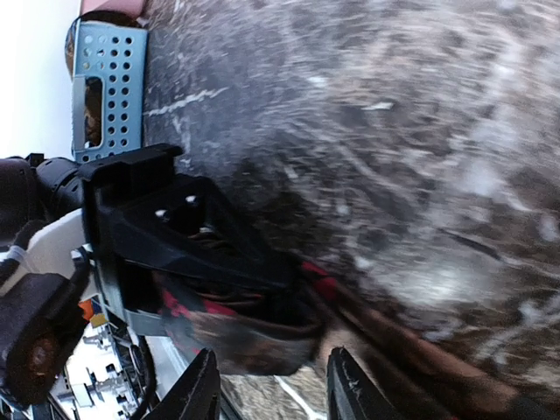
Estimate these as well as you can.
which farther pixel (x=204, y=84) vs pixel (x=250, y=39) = Pixel (x=204, y=84).
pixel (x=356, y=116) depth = 9.7 centimeters.
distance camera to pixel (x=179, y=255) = 11.3 centimeters.
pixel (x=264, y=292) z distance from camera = 11.8 centimeters.
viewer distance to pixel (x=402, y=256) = 9.1 centimeters.
